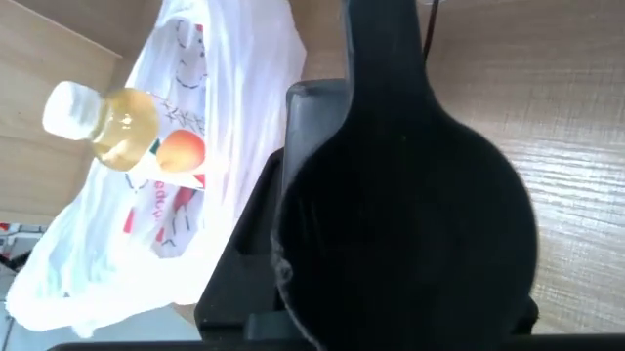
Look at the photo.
What distance is the surface at <99, 191> from the camera at? A rough figure will do. Spell it out. thirty-two centimetres
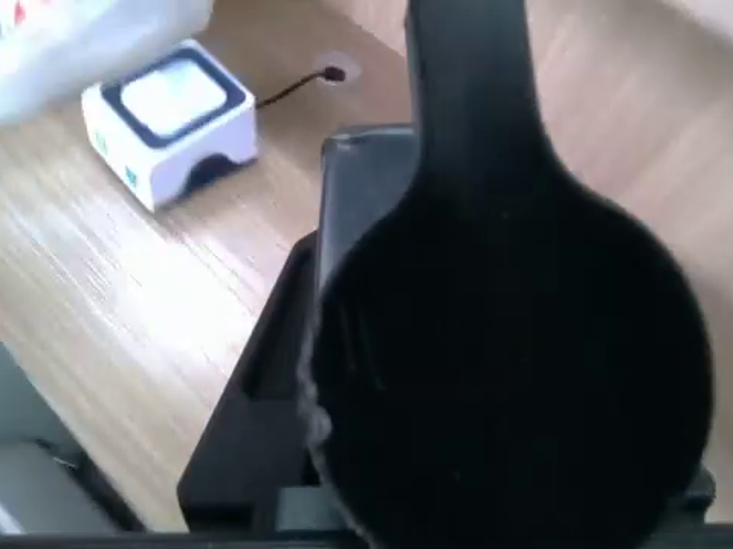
What distance is the surface at <158, 340> from the camera at? A rough figure will do. Spell it out. thirty-six centimetres
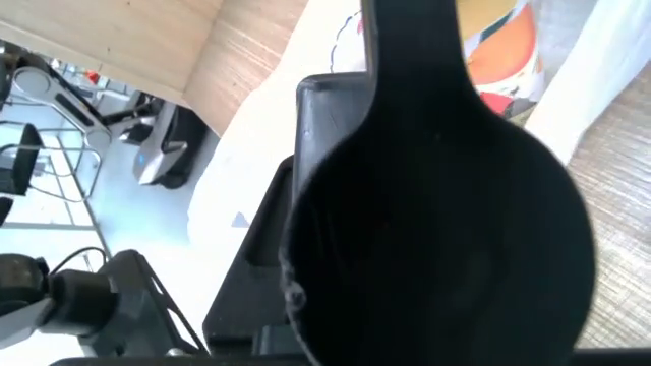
What distance is the surface at <593, 332> from the camera at? A rough figure will do. Spell it out. nineteen centimetres
